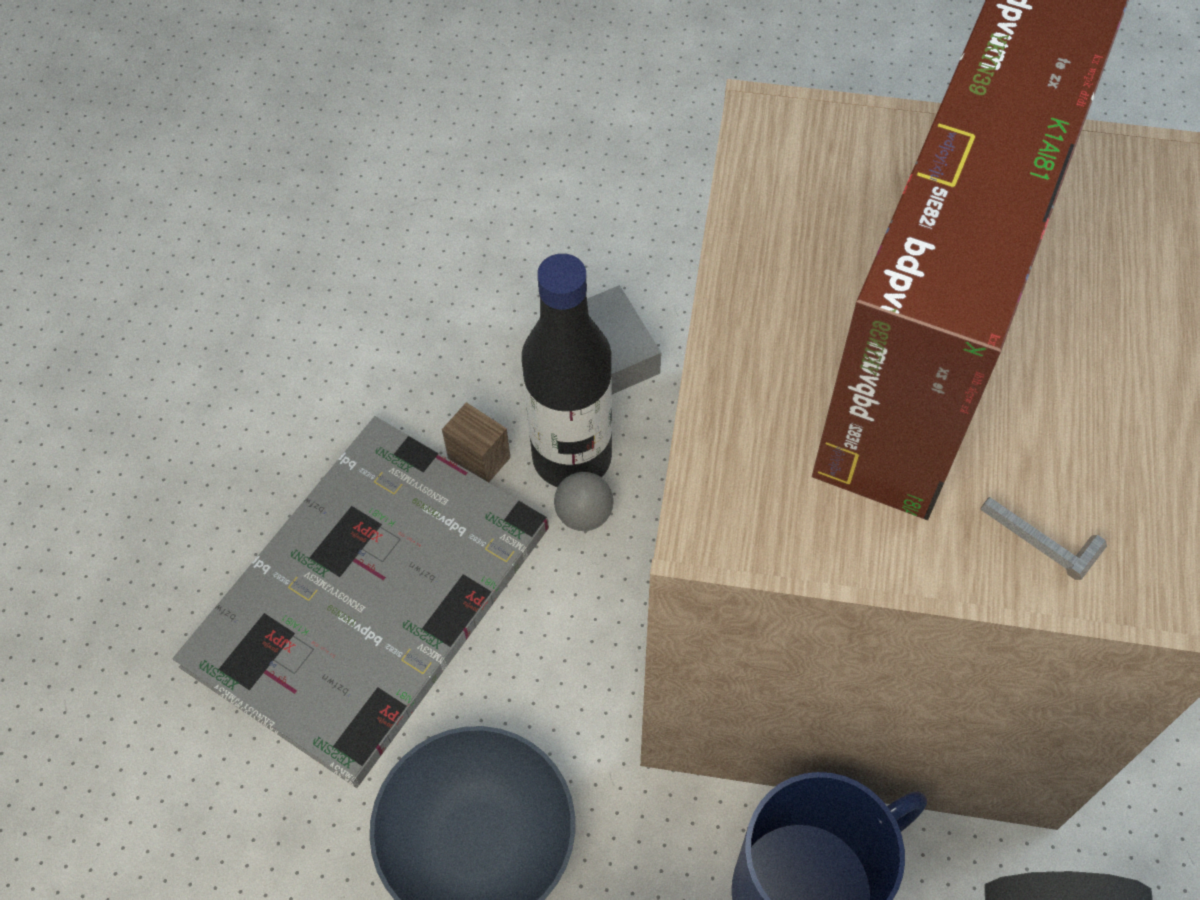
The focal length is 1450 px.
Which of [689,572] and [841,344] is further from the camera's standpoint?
[841,344]

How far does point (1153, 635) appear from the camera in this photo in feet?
2.219

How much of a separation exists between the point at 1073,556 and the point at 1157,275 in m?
0.183

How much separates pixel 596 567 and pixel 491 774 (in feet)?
0.554

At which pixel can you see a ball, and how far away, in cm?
[583,501], 102.2 cm

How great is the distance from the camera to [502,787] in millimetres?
959

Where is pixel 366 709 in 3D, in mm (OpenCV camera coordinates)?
(-157, 174, 975)

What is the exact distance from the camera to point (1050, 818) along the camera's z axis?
0.930 m

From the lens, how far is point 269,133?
123.9 centimetres

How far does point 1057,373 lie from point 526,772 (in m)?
0.430

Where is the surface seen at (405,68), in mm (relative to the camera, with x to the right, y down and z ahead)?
(-170, -334, 1273)

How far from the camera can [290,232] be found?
1.188m

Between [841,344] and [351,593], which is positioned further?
[351,593]

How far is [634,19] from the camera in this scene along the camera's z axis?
1.298 m

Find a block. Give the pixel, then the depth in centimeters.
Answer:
[476, 442], 104.2 centimeters

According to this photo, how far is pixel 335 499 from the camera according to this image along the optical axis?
3.447 feet

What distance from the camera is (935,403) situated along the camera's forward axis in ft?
2.034

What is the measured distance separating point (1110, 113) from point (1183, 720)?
1.764 feet

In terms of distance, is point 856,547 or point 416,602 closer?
point 856,547
